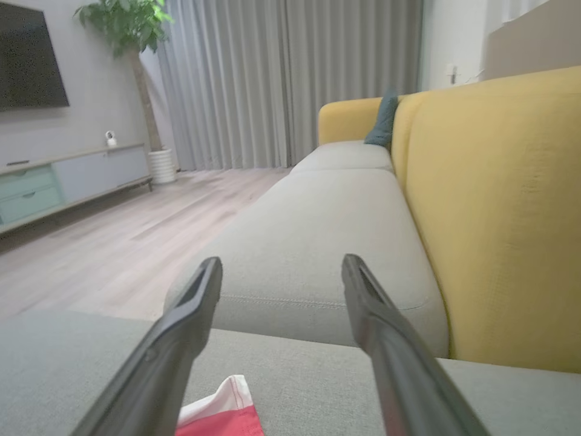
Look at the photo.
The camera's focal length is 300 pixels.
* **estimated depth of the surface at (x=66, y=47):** 2.52 m
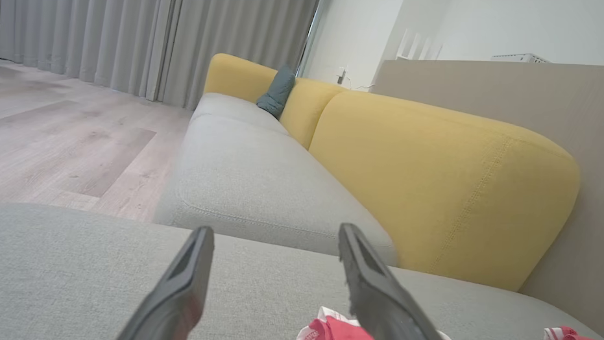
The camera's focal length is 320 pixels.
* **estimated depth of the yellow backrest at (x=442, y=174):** 0.78 m
